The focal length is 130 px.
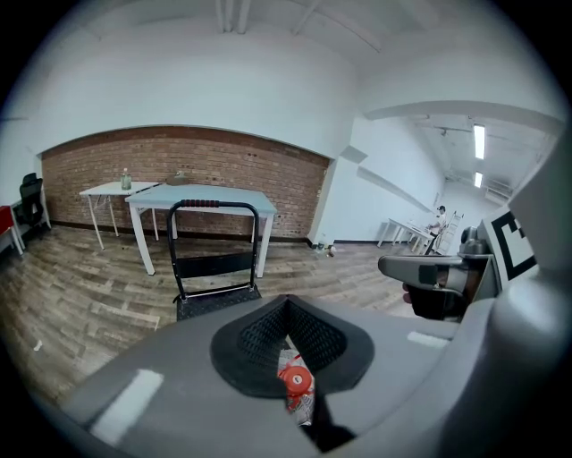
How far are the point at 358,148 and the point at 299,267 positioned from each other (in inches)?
68.31

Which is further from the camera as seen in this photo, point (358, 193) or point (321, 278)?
point (358, 193)

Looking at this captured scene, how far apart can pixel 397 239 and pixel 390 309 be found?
10.407 feet

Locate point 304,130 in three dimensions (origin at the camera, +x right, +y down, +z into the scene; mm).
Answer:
(241, -1187, 1405)

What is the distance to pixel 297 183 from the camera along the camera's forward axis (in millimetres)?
1808

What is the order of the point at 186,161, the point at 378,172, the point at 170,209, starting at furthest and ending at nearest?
the point at 378,172
the point at 186,161
the point at 170,209

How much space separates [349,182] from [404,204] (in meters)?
2.424

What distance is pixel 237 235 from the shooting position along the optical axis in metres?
1.841

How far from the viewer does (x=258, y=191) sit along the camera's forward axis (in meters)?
1.645

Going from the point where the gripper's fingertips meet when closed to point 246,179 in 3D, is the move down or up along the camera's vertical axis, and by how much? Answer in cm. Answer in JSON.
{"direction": "up", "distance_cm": 66.1}

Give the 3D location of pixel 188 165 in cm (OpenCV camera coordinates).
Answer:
(-111.9, -72.7, 128.7)

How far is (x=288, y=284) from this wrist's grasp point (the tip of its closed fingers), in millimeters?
1315

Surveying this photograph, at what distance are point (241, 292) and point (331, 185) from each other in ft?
5.483

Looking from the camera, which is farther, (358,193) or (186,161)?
(358,193)

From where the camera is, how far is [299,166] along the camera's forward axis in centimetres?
171.7

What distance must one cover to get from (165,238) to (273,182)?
5.417ft

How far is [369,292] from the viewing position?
4.510 ft

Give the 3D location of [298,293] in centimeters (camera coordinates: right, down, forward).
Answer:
(13.2, 63.5, 122.2)

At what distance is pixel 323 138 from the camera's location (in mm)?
1509

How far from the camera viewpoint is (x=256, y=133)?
50.51 inches

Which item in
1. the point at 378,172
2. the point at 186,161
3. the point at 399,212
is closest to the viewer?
the point at 186,161

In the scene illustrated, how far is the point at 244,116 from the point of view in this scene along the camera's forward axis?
3.816ft

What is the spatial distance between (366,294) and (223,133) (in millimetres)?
2496

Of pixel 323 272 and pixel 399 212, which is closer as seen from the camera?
pixel 323 272

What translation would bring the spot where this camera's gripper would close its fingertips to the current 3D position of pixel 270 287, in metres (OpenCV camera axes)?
(-0.143, 0.519, 1.121)

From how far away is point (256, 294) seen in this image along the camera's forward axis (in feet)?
3.044

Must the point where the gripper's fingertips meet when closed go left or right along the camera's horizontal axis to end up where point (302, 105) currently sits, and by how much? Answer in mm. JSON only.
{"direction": "right", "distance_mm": 207}
